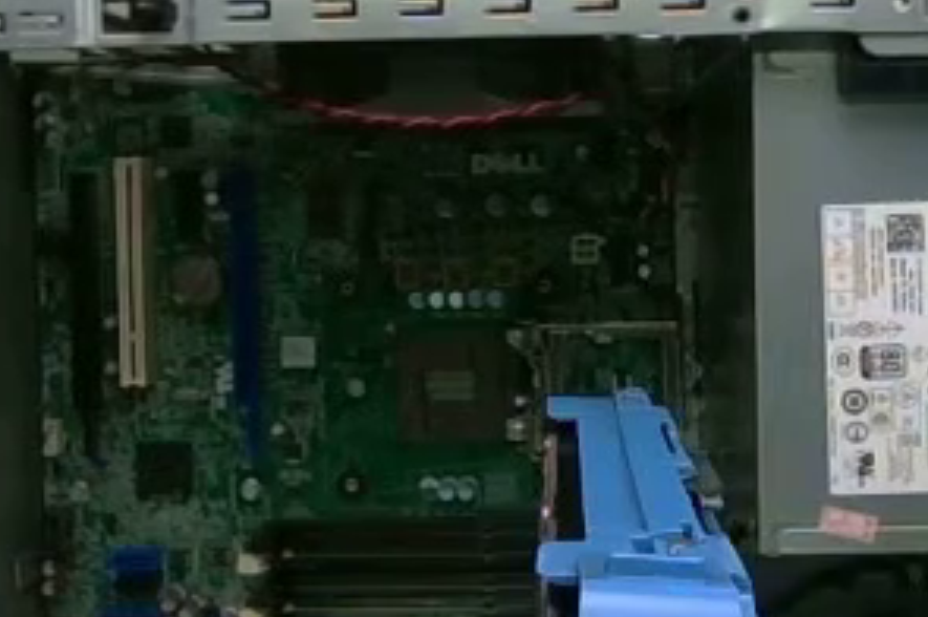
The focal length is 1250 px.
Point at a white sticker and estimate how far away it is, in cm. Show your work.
Pixel: (901, 262)
Endpoints: (901, 203), (909, 492)
Span in pixels = sqrt((909 - 901)^2 + (492 - 203)^2) = 289 px
True span: about 7.7 cm
Distance from the camera = focal length * true span / span in pixels = 1250 * 7.7 / 289 = 33.3 cm
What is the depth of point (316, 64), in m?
0.33
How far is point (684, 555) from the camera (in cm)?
15.4
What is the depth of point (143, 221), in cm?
45.8
